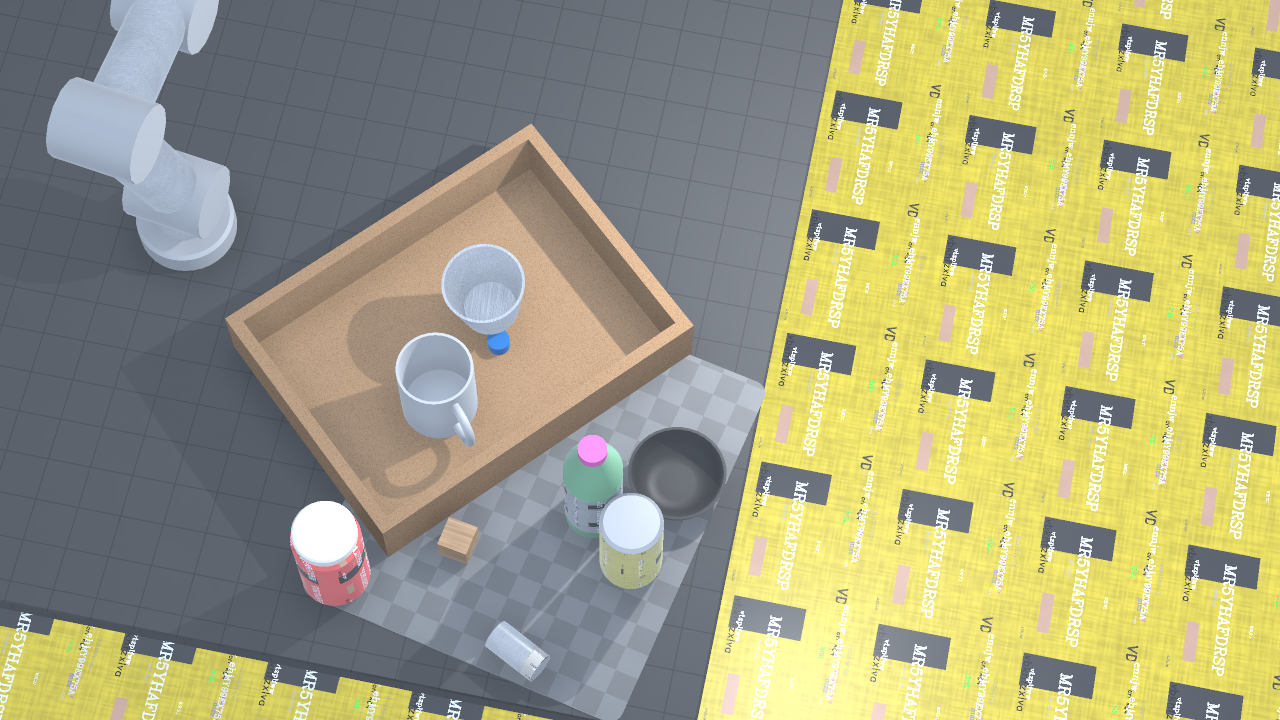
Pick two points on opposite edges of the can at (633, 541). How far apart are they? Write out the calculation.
True span ≈ 6.4 cm
Endpoints: (599, 541), (662, 541)
Apparent span = 662 − 599 = 63 px
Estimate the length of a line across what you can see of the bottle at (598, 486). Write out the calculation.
True span ≈ 5.9 cm
Endpoints: (564, 486), (622, 486)
Apparent span = 622 − 564 = 58 px
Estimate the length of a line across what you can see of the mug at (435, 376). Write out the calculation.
True span ≈ 11.4 cm
Endpoints: (430, 333), (443, 437)
Apparent span = √((443 − 430)² + (437 − 333)²) = 105 px
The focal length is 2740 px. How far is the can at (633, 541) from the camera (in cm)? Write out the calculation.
Depth = focal length × true span ÷ apparent span = 2740 × 6.4 ÷ 63 = 278.3 cm
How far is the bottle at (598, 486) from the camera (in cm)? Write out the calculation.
Depth = focal length × true span ÷ apparent span = 2740 × 5.9 ÷ 58 = 278.7 cm
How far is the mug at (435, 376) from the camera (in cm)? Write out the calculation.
Depth = focal length × true span ÷ apparent span = 2740 × 11.4 ÷ 105 = 297.5 cm
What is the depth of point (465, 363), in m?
2.925
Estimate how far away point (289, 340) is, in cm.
299.4
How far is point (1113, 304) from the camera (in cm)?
381.4
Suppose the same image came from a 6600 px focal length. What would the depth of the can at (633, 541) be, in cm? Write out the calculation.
Depth = focal length × true span ÷ apparent span = 6600 × 6.4 ÷ 63 = 670.5 cm
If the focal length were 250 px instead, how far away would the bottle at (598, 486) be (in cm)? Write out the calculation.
Depth = focal length × true span ÷ apparent span = 250 × 5.9 ÷ 58 = 25.4 cm
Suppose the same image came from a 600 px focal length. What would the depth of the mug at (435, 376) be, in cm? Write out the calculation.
Depth = focal length × true span ÷ apparent span = 600 × 11.4 ÷ 105 = 65.1 cm
